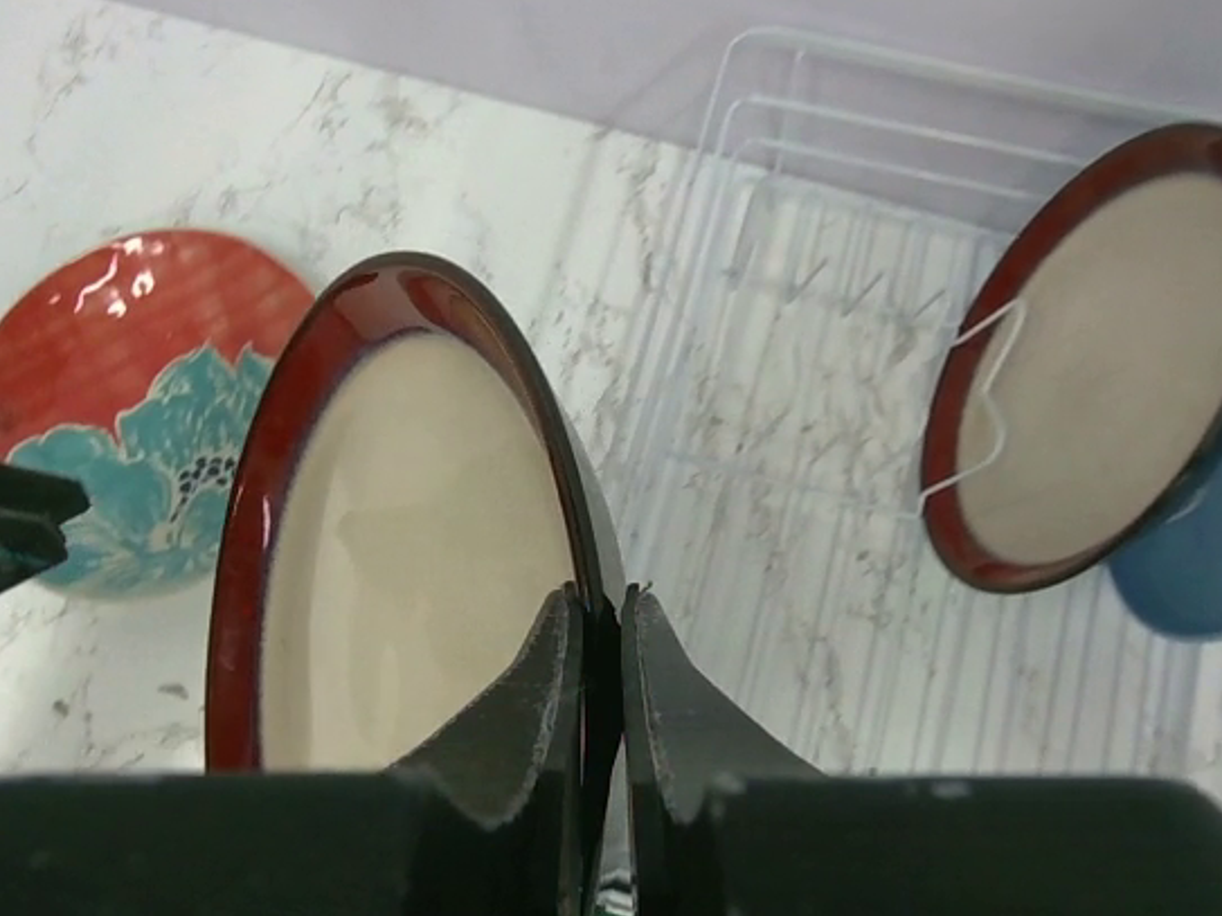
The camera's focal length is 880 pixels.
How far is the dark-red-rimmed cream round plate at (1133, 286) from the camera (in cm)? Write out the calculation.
Actual size ≈ 19.3 cm
Edges: (988, 591), (1221, 126)
Apparent size = √((1221 − 988)² + (591 − 126)²) = 520 px
Depth = focal length × actual size ÷ apparent size = 880 × 19.3 ÷ 520 = 32.7 cm
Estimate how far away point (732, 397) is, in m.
0.49
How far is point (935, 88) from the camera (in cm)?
42.7
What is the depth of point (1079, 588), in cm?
45.0
